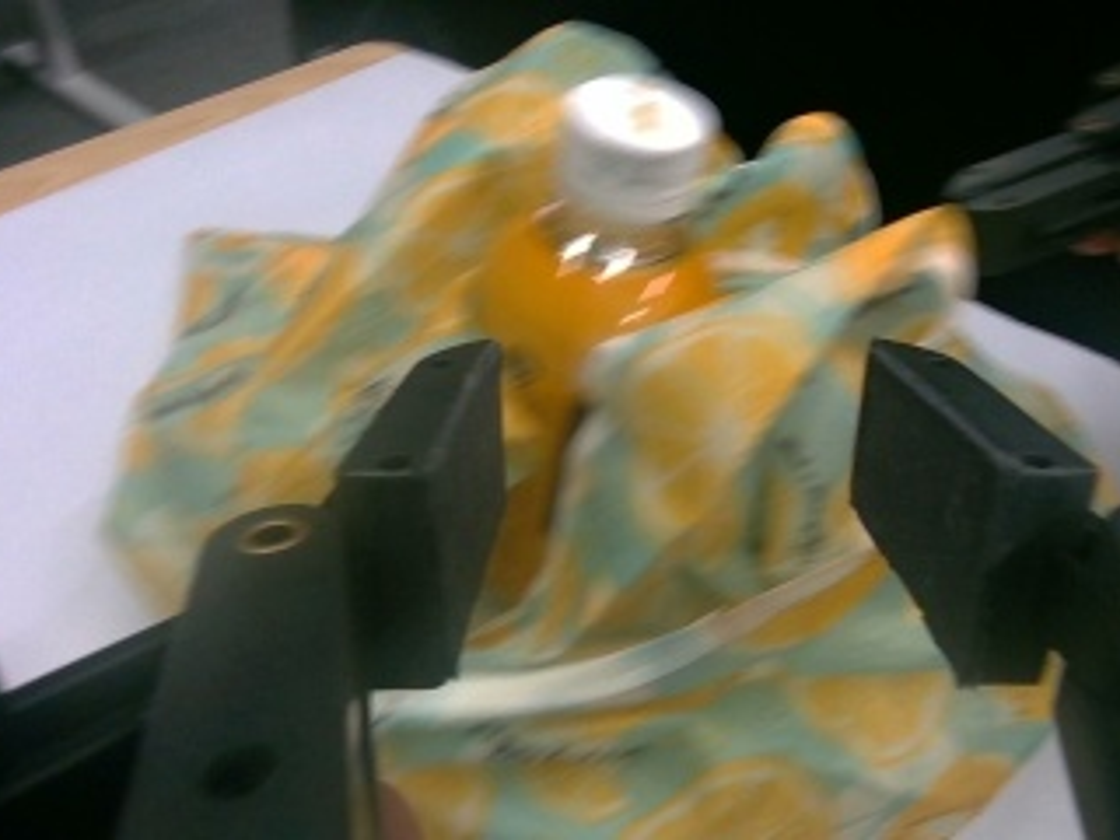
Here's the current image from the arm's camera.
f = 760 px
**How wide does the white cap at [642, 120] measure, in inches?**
1.2 in

